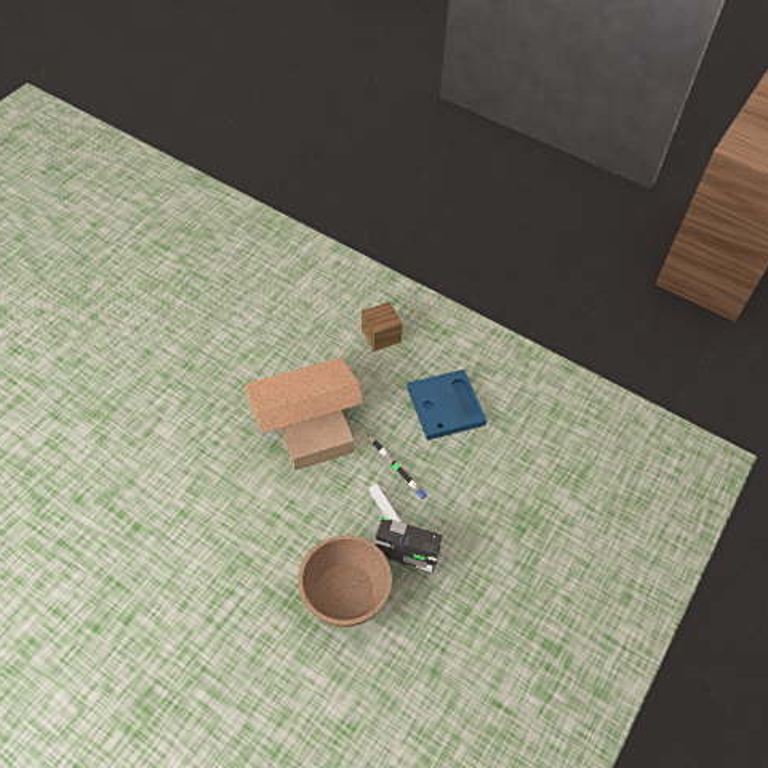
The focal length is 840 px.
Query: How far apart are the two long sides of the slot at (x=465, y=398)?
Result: ~20 mm
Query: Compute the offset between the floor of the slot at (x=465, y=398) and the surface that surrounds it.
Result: ~7 mm
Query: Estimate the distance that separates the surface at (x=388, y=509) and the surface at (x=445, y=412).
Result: ~160 mm
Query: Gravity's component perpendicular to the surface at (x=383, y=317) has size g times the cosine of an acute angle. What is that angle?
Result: ~0 degrees
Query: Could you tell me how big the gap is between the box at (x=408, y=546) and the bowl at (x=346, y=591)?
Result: ~6 mm
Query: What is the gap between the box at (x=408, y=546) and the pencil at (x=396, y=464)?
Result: ~63 mm
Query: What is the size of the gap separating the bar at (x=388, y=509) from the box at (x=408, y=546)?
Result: ~6 mm
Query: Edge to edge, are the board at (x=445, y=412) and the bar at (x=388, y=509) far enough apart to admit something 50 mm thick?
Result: Yes
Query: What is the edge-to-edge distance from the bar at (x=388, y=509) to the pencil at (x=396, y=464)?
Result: ~34 mm
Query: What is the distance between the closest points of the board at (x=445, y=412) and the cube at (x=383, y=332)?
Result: ~73 mm
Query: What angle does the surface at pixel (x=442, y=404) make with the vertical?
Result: ~89 degrees
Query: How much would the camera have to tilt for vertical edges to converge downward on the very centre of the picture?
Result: ~34 degrees
